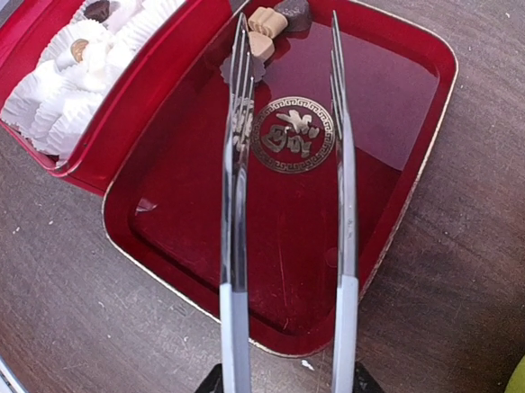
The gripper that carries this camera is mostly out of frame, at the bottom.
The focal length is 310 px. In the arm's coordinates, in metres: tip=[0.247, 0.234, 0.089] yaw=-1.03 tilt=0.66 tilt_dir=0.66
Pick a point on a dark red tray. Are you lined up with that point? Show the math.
Dark red tray: at (162, 210)
Where the gripper would land, going straight down: (300, 343)
Error right in the image ≈ -0.088 m
Error up in the image ≈ 0.080 m
Image right, in the arm's axes = (cos(yaw), sin(yaw)) = (cos(-1.03), sin(-1.03)) = (0.515, -0.857)
Image up, in the arm's axes = (-sin(yaw), cos(yaw)) = (0.857, 0.515)
Move = error right · image right + error up · image up = -0.088 · (0.515, -0.857) + 0.080 · (0.857, 0.515) = (0.023, 0.117) m
Goal = tip + move = (0.247, 0.234) + (0.023, 0.117) = (0.270, 0.351) m
Length of the move = √(0.023² + 0.117²) = 0.119 m
Lined up (within 0.02 m)? 0.119 ≥ 0.02, so no
